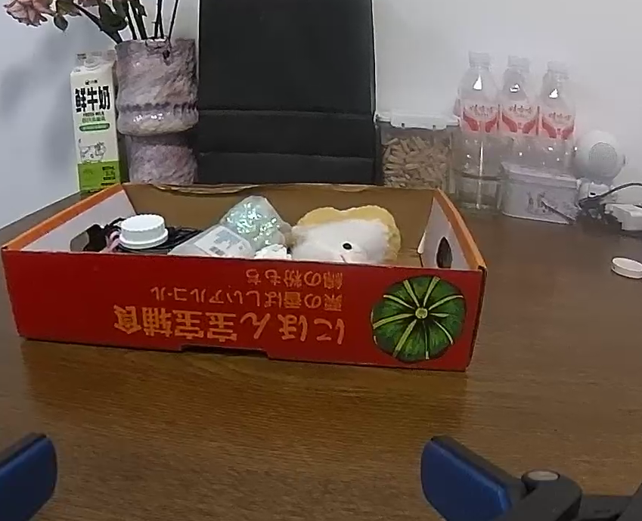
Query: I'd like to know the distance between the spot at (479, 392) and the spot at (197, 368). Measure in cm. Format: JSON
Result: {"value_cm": 18.5}
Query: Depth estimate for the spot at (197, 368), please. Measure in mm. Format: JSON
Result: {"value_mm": 362}
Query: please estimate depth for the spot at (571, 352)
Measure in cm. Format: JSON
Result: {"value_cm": 39.6}
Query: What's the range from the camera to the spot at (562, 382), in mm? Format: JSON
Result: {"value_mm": 357}
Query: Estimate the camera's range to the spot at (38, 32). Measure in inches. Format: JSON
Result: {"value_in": 36.1}
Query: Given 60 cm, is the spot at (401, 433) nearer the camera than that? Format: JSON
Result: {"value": true}
